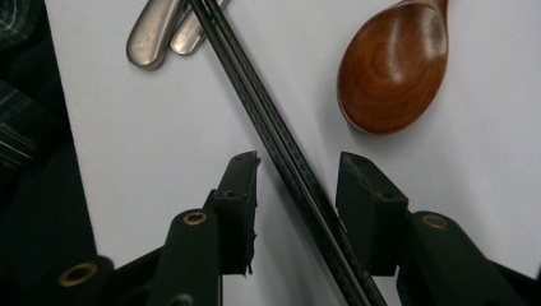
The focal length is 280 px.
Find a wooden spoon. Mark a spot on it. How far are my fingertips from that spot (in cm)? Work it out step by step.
Where the fingertips would meet: pixel (292, 169), depth ≈ 11.2 cm
Wooden spoon: pixel (393, 65), depth ≈ 11.3 cm
Ahead = object depth - fingertip depth = 11.3 - 11.2 = 0.1 cm
Right of the fingertips ≈ 4.2 cm
Down from the fingertips ≈ -4.2 cm
Straight-line distance = sqrt(ahead^2 + right^2 + down^2) = sqrt(0.1^2 + 4.2^2 + (-4.2)^2) = 5.9 cm
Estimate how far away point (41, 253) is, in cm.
18.4
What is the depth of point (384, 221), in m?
0.068
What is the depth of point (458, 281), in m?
0.048
